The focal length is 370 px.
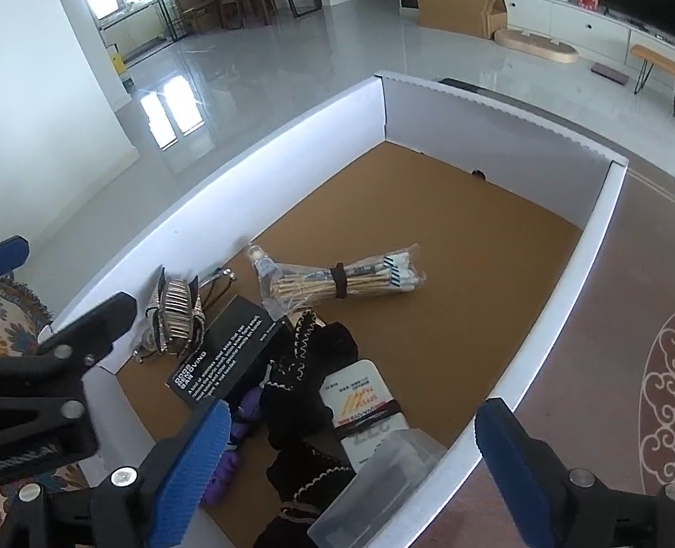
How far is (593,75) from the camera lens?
176.3 centimetres

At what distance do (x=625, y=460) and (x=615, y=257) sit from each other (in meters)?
0.214

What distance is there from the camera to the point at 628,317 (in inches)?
10.56

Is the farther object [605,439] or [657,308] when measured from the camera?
[657,308]

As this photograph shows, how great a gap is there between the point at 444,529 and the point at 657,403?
217 millimetres

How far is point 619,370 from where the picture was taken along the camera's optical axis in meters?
0.241

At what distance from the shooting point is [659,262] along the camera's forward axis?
0.973ft

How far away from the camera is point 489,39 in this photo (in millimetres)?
2162

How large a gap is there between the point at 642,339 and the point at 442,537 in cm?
25.4

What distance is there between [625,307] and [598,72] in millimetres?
2485

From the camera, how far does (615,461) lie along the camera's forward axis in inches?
7.71

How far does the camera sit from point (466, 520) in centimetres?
19.4

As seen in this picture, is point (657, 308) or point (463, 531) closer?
point (463, 531)

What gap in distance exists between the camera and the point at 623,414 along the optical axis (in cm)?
21.6

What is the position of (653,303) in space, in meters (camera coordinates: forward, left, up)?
(0.271, -0.322, -0.021)

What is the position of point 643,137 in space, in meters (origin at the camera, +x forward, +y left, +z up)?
(1.308, -1.571, 0.763)
